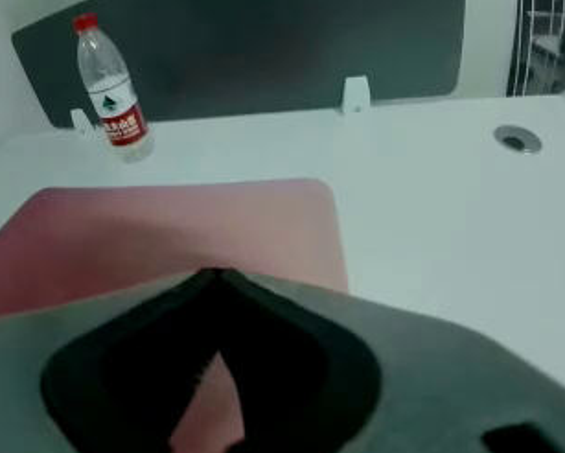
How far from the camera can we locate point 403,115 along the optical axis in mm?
384

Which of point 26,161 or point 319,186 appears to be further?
point 26,161

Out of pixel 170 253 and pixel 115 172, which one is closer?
pixel 170 253

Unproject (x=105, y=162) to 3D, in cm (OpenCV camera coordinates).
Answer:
(-28.0, -8.8, 37.9)

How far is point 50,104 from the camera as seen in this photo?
412 mm

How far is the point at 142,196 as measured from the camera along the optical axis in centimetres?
31.3

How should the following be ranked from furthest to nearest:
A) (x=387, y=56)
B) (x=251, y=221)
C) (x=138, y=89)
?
1. (x=138, y=89)
2. (x=387, y=56)
3. (x=251, y=221)

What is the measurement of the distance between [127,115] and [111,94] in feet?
0.124

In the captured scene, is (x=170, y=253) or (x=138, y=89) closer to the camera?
(x=170, y=253)

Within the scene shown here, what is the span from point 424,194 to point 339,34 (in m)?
0.230

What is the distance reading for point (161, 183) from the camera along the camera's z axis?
335 millimetres

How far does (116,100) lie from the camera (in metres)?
0.290

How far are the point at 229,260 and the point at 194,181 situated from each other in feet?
0.439

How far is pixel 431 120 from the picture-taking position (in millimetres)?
369

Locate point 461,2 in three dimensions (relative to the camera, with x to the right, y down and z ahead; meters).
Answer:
(0.257, -0.264, 0.271)

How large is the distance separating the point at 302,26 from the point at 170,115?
27.1 cm

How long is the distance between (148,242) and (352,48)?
355mm

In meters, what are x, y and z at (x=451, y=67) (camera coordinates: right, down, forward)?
(0.256, -0.205, 0.340)

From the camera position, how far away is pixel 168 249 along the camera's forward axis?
0.849ft

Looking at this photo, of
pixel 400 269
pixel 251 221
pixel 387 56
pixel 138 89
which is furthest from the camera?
pixel 138 89

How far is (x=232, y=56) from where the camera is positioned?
344mm

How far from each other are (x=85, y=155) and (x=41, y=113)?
1.543 feet

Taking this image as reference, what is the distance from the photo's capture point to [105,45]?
24.6 centimetres
